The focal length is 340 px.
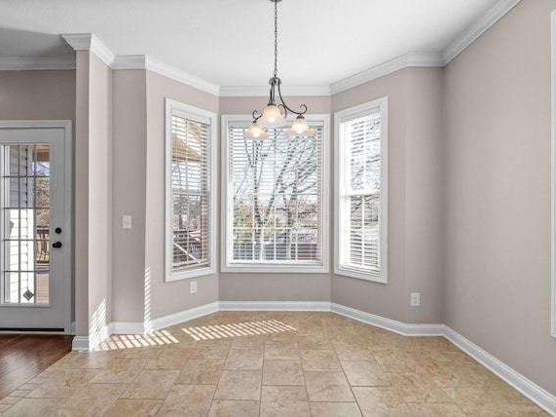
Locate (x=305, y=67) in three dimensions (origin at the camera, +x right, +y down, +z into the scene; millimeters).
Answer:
(295, -1523, 3657)

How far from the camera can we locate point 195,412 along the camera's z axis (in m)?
2.11

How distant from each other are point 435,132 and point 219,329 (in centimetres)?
302

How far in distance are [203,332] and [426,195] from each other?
268cm

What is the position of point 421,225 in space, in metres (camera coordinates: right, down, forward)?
(1.45, 0.17, 3.43)

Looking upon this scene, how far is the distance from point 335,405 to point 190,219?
99.5 inches

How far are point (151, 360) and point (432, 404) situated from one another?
85.3 inches

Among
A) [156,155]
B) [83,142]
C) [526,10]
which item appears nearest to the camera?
[526,10]

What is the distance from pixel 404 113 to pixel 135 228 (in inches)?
118

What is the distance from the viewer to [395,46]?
3.23 meters

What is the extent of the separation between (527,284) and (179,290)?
10.6ft

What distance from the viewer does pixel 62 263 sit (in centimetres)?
345

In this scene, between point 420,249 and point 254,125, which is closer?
point 254,125

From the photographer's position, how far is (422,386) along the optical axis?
2444 mm

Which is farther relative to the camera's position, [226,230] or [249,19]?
[226,230]

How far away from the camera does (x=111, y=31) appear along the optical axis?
2960 millimetres

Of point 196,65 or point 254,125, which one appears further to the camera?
point 196,65

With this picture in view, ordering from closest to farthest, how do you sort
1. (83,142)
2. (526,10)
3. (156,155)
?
(526,10)
(83,142)
(156,155)

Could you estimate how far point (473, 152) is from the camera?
2.94 metres

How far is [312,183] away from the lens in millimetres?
4223

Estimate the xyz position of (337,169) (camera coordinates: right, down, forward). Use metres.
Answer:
(0.72, -0.48, 4.09)

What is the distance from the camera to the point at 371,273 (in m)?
3.74

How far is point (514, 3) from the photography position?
245cm
